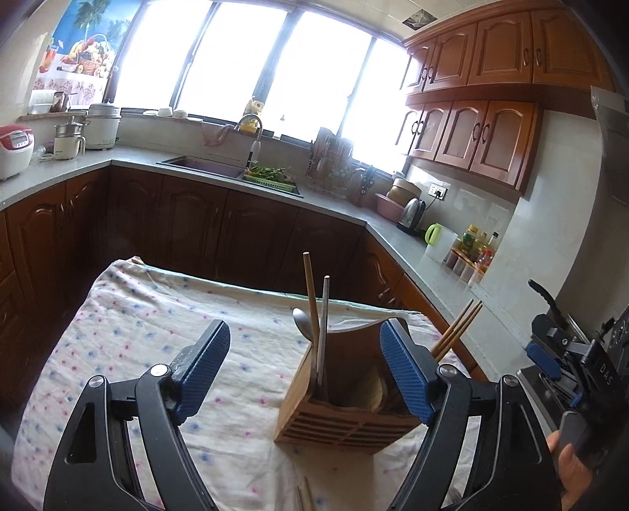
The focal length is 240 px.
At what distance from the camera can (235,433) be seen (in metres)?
0.223

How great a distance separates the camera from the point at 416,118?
1327mm

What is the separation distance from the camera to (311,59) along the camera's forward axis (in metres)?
1.391

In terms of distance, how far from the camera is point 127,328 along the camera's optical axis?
28.6 centimetres

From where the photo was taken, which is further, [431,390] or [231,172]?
[231,172]

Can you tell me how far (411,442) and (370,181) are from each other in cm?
148.2

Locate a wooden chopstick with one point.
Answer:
(312, 298)

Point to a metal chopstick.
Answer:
[324,326]

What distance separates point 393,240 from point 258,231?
2.157 ft

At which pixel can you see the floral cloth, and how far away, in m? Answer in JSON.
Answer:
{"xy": [137, 326], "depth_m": 0.298}

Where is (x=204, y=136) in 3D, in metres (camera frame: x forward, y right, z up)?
(1.389, -0.658, 0.812)

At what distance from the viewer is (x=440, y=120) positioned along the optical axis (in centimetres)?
109.5

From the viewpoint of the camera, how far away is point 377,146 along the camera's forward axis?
1744 millimetres

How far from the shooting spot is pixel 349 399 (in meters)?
0.228

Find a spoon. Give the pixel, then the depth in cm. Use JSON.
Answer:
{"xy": [303, 323], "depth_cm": 20.3}

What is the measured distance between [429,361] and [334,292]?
1.326 metres

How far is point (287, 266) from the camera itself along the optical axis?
4.301ft

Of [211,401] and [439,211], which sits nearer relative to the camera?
[211,401]

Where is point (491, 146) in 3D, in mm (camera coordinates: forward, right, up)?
(744, 840, 498)

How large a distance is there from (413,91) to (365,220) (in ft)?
3.234

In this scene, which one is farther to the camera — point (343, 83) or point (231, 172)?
point (343, 83)
